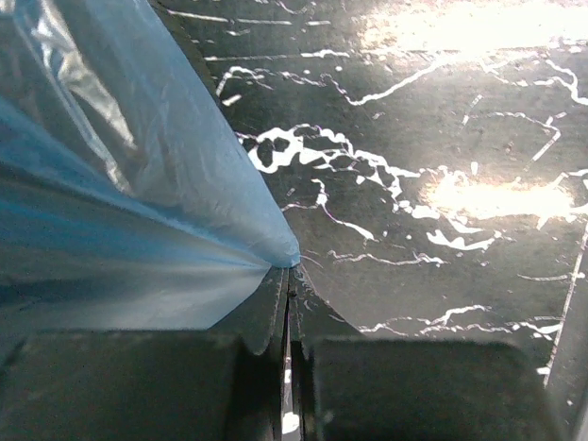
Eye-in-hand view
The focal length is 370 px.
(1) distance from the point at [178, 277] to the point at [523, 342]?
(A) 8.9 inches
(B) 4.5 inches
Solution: A
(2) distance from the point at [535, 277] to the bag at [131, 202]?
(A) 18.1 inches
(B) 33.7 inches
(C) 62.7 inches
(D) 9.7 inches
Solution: D
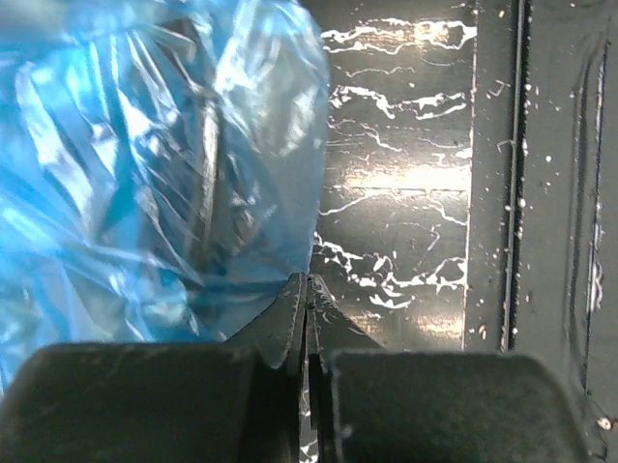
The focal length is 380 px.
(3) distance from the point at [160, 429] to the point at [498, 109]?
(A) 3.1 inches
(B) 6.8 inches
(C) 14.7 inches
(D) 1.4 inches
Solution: C
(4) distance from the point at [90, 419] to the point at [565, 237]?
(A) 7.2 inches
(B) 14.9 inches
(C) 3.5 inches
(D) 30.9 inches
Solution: B
